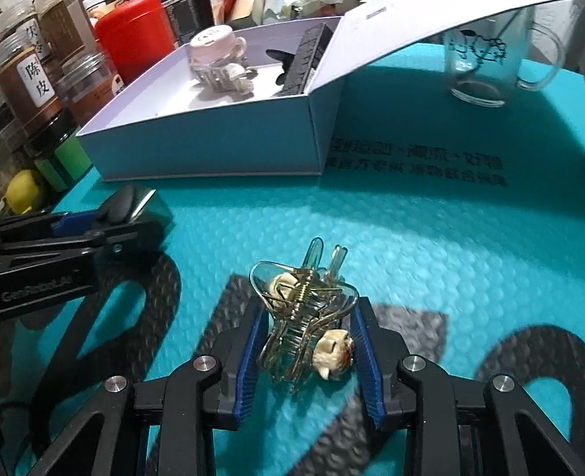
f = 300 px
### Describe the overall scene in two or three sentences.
A gripper with blue and black fingers holds a tangle of shiny metal pieces with small beige lumps above a teal surface with bold black markings. Behind it is an open box with a pale interior and a few items inside, with a clear glass mug to the right. Jars and other containers are crowded together at the upper left, and part of another black robotic gripper shows at the left edge.

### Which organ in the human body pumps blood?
The heart

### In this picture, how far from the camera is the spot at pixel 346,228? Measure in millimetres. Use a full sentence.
The depth of the spot at pixel 346,228 is 163 millimetres.

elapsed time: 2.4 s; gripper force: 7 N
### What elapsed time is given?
2.4 s

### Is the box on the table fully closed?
No, it's open.

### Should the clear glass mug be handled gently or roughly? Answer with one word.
Gently

